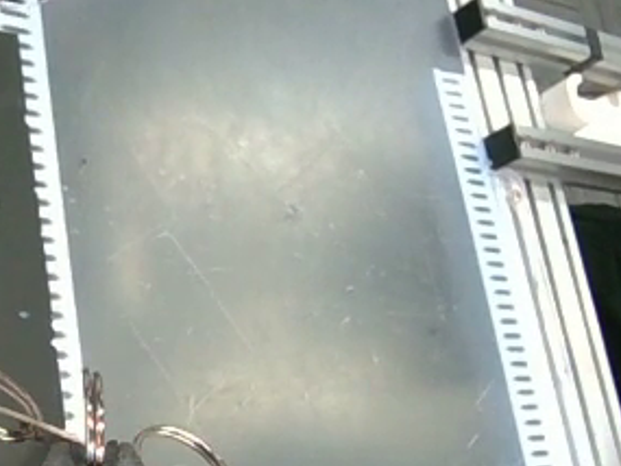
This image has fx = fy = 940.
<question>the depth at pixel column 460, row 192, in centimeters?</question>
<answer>74.7</answer>
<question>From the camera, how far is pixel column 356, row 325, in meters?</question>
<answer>0.624</answer>
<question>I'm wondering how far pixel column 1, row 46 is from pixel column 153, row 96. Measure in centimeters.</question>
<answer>10.1</answer>
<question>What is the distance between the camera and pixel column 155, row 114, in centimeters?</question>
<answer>58.2</answer>
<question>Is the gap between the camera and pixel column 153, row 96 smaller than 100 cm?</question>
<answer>Yes.</answer>
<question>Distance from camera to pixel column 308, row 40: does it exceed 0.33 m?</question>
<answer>Yes.</answer>
